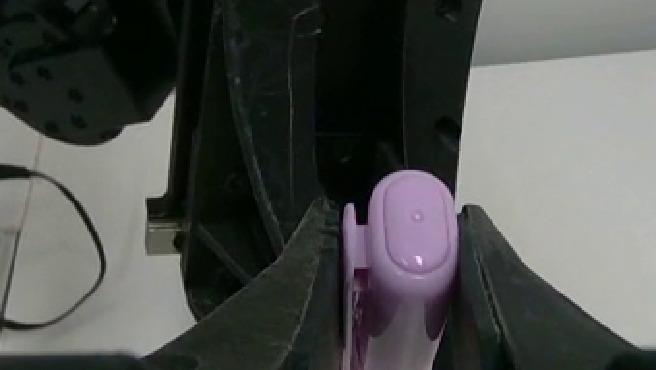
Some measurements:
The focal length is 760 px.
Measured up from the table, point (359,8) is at 35.8 cm.
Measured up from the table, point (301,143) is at 34.6 cm.
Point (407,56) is 35.4 cm above the table.
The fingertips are 34.5 cm off the table.
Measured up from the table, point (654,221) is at 0.0 cm.
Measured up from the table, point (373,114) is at 33.2 cm.
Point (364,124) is 32.8 cm above the table.
